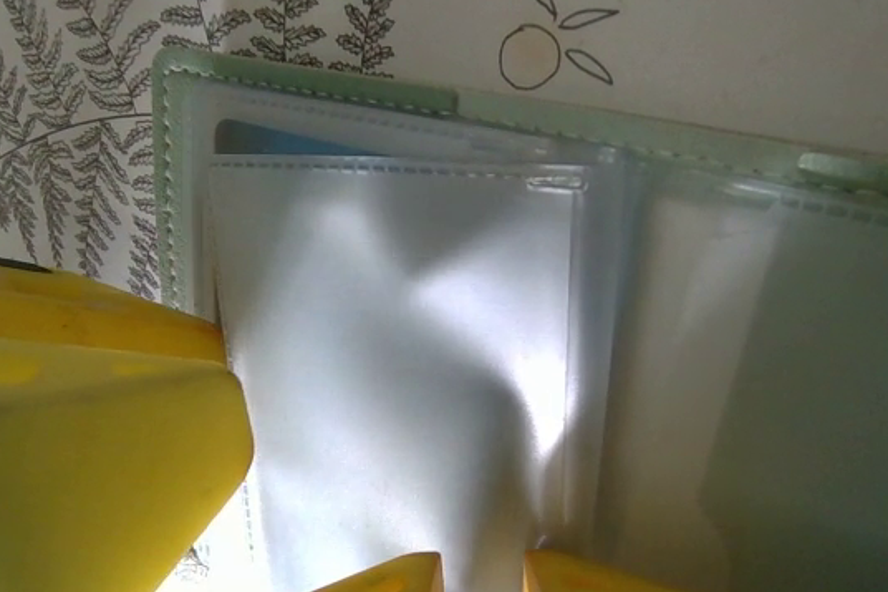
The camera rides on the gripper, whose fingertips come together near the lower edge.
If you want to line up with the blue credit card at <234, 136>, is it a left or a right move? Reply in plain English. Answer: Relative to the end effector, the blue credit card at <234, 136> falls on the left.
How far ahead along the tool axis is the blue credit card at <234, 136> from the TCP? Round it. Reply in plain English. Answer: In the gripper's forward direction, the gap from the tips to the blue credit card at <234, 136> measures 5 centimeters.
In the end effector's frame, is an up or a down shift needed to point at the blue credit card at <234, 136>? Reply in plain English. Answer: For pointing at the blue credit card at <234, 136>, the required vertical shift in the gripper's frame is up.
